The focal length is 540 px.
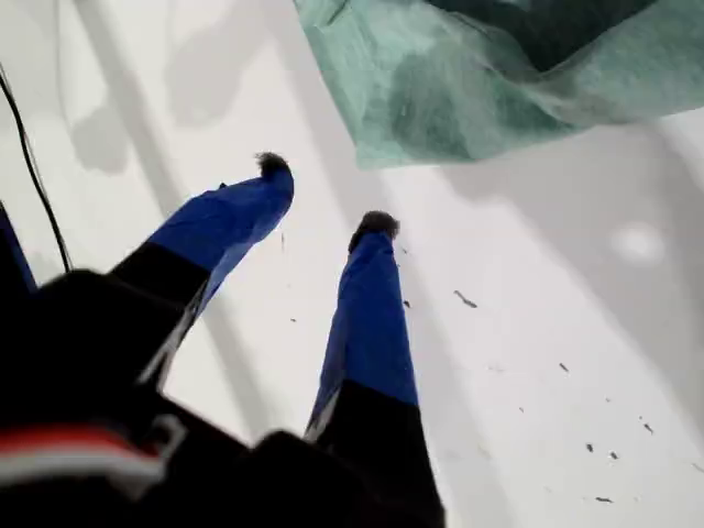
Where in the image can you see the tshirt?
[473,89]

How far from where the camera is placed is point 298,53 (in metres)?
0.248
